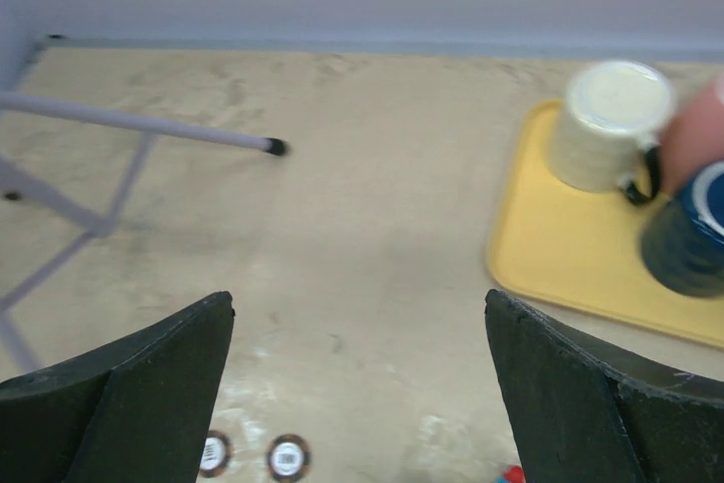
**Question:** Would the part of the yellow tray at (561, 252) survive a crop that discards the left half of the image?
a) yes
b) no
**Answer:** a)

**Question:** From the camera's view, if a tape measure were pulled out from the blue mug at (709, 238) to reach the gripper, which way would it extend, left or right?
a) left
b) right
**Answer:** a)

